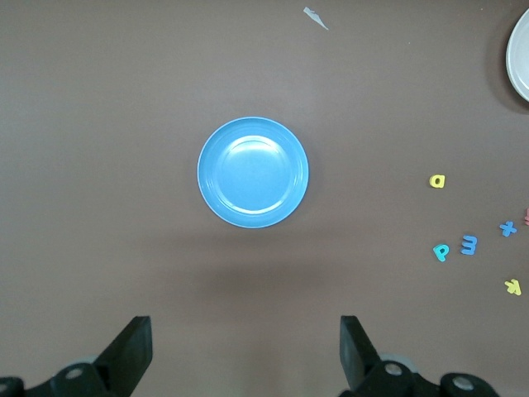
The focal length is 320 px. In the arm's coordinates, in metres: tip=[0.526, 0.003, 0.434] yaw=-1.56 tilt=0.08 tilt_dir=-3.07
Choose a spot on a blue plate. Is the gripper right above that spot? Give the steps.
Blue plate: at (252, 160)
Spot straight below the gripper: (260, 196)
Offset right in the picture ≈ -0.012 m
Offset up in the picture ≈ 0.065 m
Picture right, in the arm's axes = (cos(yaw), sin(yaw)) = (cos(-1.56), sin(-1.56)) = (0.011, -1.000)
Picture up, in the arm's axes = (-sin(yaw), cos(yaw)) = (1.000, 0.011)
Move = offset right × picture right + offset up × picture up = -0.012 × (0.011, -1.000) + 0.065 × (1.000, 0.011) = (0.065, 0.013) m
Goal = tip + move = (0.526, 0.003) + (0.065, 0.013) = (0.591, 0.016) m
Distance to move = √(0.065² + 0.013²) = 0.066 m
Lined up (within 0.02 m)? 0.066 ≥ 0.02, so no
